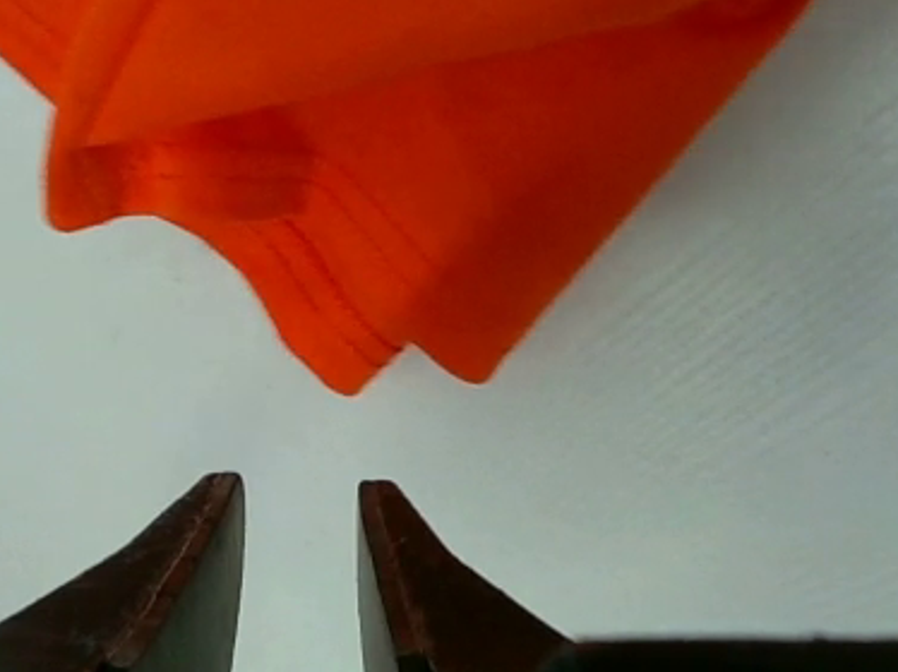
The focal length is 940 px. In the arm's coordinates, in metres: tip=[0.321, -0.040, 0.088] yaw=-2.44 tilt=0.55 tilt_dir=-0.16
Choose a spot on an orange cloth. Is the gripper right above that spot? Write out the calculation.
Orange cloth: pixel (378, 140)
Spot straight below the gripper: (419, 344)
Offset right in the picture ~ -0.012 m
Offset up in the picture ~ 0.042 m
Picture right, in the arm's axes = (cos(yaw), sin(yaw)) = (cos(-2.44), sin(-2.44)) = (-0.764, -0.645)
Picture up, in the arm's axes = (-sin(yaw), cos(yaw)) = (0.645, -0.764)
Move = offset right * picture right + offset up * picture up = -0.012 * (-0.764, -0.645) + 0.042 * (0.645, -0.764) = (0.036, -0.024) m
New position = tip + move = (0.321, -0.040) + (0.036, -0.024) = (0.357, -0.064) m
Length of the move = sqrt(0.036**2 + (-0.024)**2) = 0.043 m
Lined up (within 0.02 m)? 0.043 >= 0.02, so no
